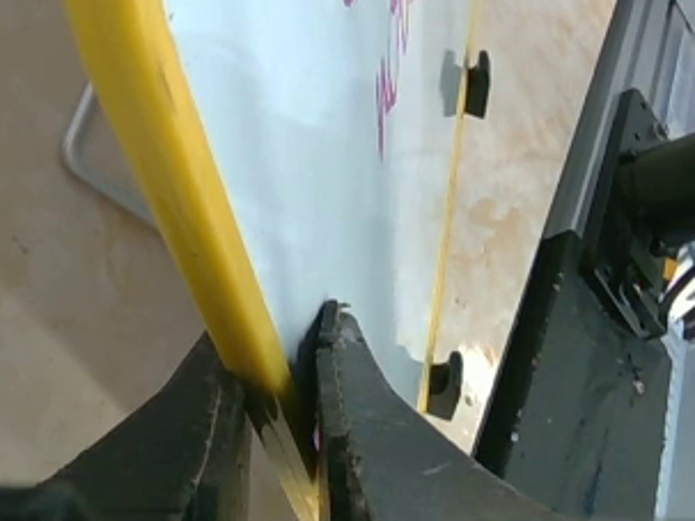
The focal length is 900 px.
> Compute the depth of the spot at pixel (473, 320) in camera coordinates. [mm] Leave out the unit.
409
> What's the straight distance from the spot at pixel (473, 320) over to the spot at pixel (99, 418)? [mm] Leave out the unit.
208
> How far off is the spot at pixel (485, 444) from the spot at pixel (664, 483)? [mm] Leave out the unit.
159
> What depth would a depth sensor at the camera report for the spot at pixel (668, 81)? [mm] Leave out the unit.
718
> Tell me the distance from the camera to the spot at pixel (664, 483). [mm] Leave out the unit.
502
